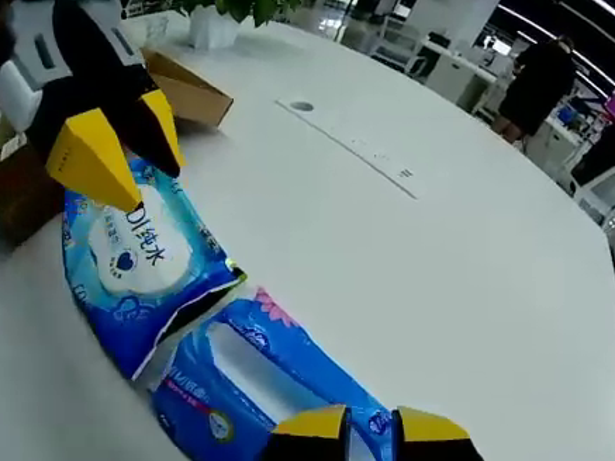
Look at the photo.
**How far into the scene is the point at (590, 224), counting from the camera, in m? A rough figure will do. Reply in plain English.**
The range from the camera to the point at (590, 224) is 0.55 metres.

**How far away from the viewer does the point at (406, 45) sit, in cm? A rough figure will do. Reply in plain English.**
The range from the camera to the point at (406, 45) is 261 centimetres.

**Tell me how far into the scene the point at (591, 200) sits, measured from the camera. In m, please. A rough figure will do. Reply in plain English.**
The point at (591, 200) has a depth from the camera of 1.41 metres.

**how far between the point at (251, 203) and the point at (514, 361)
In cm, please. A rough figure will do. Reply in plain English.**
Between the point at (251, 203) and the point at (514, 361), the distance is 31 centimetres.

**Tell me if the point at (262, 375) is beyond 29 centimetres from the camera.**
nope

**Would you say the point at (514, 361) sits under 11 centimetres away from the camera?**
nope

